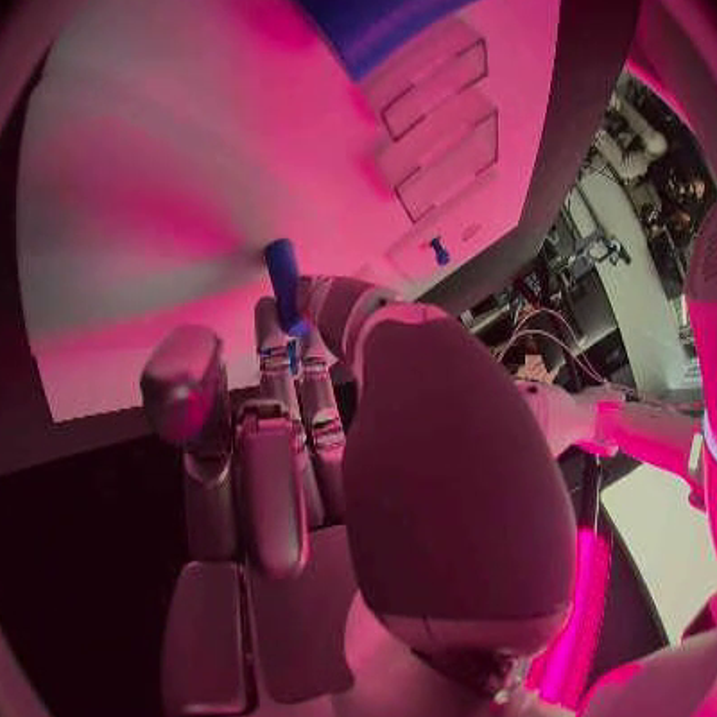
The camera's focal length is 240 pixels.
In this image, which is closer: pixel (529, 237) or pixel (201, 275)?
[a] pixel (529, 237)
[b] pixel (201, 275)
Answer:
b
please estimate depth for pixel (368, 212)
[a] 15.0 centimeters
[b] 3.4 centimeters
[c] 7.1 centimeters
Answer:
a
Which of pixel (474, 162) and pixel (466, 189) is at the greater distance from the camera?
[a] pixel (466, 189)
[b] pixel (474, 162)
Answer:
a
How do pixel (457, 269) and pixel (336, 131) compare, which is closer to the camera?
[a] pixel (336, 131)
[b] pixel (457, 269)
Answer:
a
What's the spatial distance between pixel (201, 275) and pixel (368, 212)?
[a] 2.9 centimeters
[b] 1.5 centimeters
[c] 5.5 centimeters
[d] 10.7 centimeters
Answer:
d
